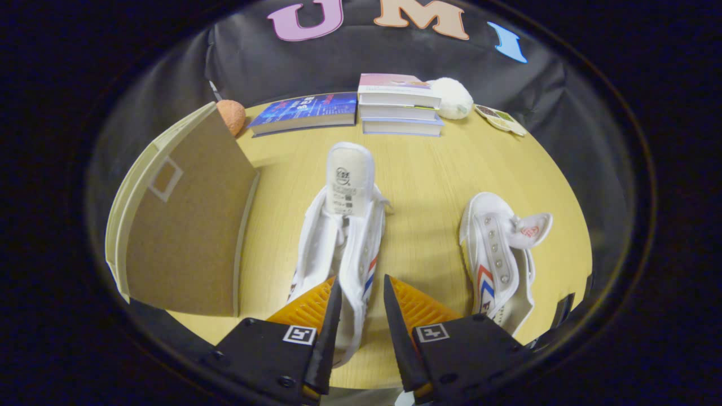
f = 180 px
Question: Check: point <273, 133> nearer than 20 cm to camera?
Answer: no

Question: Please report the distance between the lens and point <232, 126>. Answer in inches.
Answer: Somewhere near 13 in.

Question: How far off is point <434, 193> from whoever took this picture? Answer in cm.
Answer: About 27 cm from the camera.

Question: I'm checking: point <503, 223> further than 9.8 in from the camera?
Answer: no

